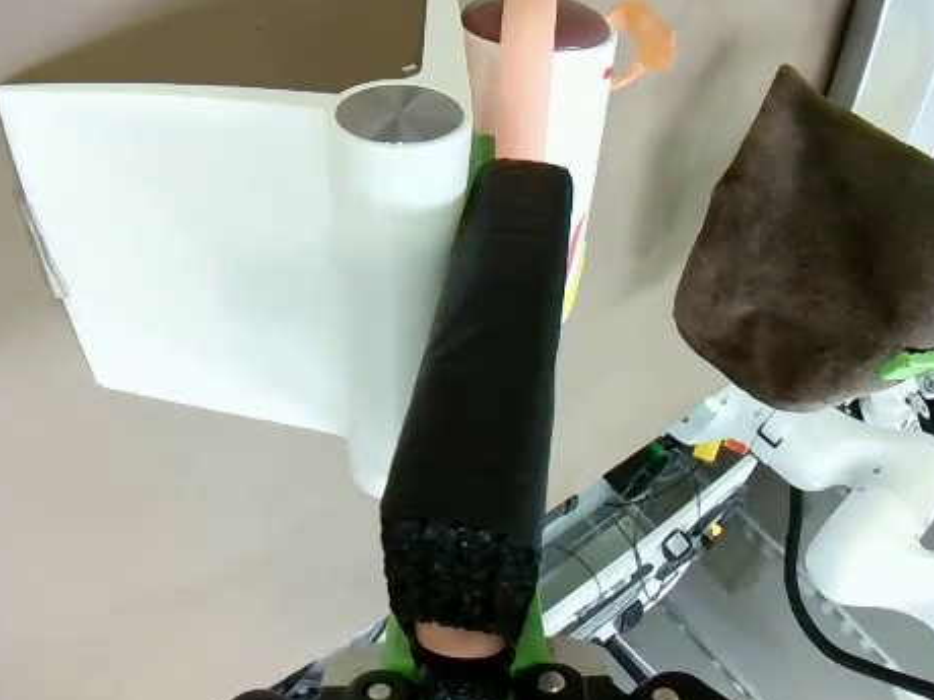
Input: Between the rough black foam sleeve at (463, 506) and the brown cloth at (837, 252), how far is it?
a. 28.3 cm b. 19.8 cm c. 13.8 cm d. 9.7 cm
Output: a
Input: Give your best guess for how wide the rough black foam sleeve is.
Output: 1.8 cm
Input: I'd like to know which is nearer the camera: the white roll at (398, 136) or the brown cloth.
a. the brown cloth b. the white roll
Output: b
